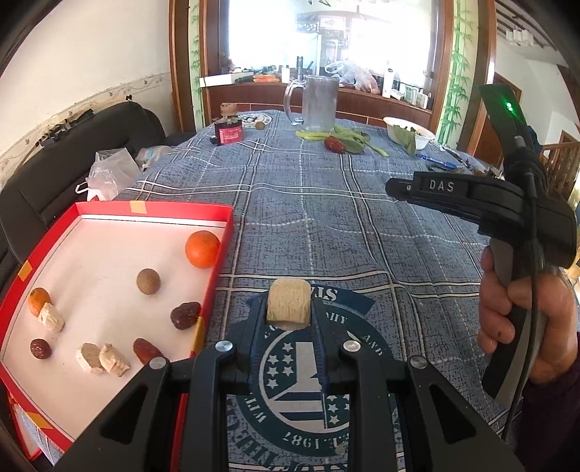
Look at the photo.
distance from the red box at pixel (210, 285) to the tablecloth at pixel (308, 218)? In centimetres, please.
Roughly 13.7 cm.
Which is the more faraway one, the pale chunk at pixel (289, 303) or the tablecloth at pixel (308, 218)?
The tablecloth.
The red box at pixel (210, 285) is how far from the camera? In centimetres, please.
Roughly 15.1 cm.
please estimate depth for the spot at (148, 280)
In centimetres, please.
Roughly 15.3 cm.
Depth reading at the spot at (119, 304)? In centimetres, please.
Roughly 14.9 cm.
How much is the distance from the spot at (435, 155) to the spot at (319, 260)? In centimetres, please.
Roughly 51.7 cm.
